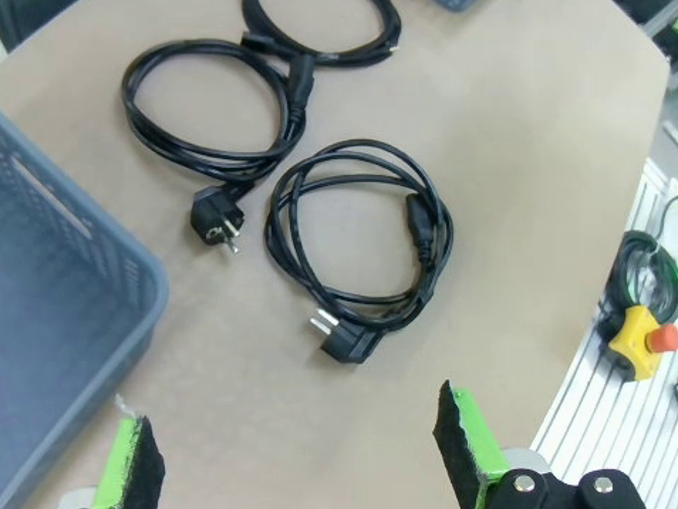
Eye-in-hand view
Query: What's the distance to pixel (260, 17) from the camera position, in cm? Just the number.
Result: 46.1
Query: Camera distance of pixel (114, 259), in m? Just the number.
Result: 0.287
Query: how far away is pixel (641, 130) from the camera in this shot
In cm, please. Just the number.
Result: 61.5
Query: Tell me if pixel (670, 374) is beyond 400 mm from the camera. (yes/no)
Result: yes
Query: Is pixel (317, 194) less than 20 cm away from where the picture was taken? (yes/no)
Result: no
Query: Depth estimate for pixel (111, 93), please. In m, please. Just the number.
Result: 0.405
